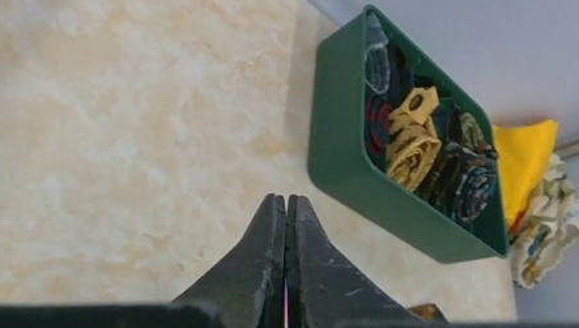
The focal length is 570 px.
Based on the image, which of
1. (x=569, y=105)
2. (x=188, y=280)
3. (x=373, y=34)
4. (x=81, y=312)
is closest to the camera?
(x=81, y=312)

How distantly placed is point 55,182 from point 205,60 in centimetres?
21.1

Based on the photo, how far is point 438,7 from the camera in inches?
30.59

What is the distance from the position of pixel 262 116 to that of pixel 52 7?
9.12 inches

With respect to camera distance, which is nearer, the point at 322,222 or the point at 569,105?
the point at 322,222

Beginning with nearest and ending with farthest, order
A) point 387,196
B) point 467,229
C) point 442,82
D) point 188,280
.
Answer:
point 188,280, point 387,196, point 467,229, point 442,82

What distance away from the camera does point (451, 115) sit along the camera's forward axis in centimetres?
77.6

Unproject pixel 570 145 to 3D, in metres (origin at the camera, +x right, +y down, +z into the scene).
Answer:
(0.499, -0.033, 1.003)

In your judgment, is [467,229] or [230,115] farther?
[467,229]

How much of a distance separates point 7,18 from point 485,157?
1.881 ft

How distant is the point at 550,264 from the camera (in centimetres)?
92.9

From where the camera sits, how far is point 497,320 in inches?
32.77

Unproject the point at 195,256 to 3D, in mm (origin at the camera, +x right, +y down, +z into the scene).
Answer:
(-79, 77, 474)

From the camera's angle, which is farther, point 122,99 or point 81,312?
point 122,99

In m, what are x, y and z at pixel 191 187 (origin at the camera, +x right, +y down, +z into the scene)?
(-0.086, 0.020, 0.496)

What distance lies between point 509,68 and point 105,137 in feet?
2.153

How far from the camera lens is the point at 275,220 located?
12.3cm

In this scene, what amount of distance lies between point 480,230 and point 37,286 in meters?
0.564

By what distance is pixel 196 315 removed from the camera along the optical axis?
0.114 ft

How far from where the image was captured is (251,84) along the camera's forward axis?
23.56 inches

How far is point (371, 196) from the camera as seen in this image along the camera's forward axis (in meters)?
0.612

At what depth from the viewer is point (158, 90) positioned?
0.503m

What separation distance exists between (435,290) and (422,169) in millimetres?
189
